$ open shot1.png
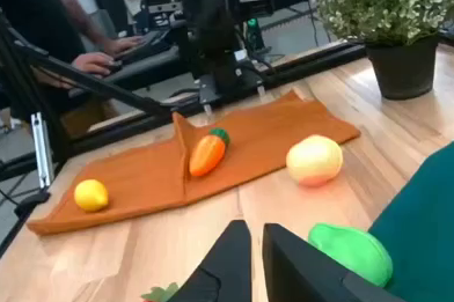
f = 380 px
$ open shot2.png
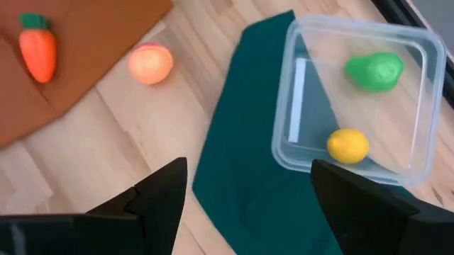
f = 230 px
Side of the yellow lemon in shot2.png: right.
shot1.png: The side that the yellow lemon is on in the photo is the left.
